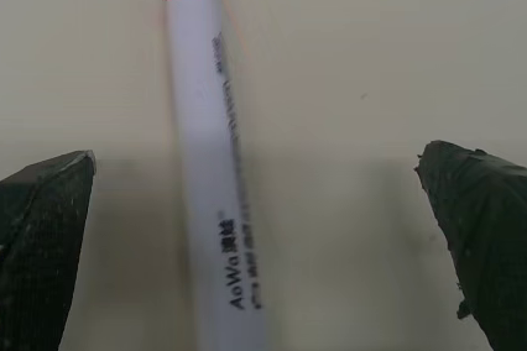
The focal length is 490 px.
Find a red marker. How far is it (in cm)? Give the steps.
Location: (219, 208)
Opposite edges: (185, 195), (244, 190)
Apparent size = √((244 - 185)² + (195 - 190)²) = 59 px
Physical size ≈ 1.3 cm
Distance from the camera = focal length × physical size / apparent size = 490 × 1.3 / 59 = 10.8 cm
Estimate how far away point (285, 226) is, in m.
0.116
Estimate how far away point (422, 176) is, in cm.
10.0
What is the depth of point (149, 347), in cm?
10.1
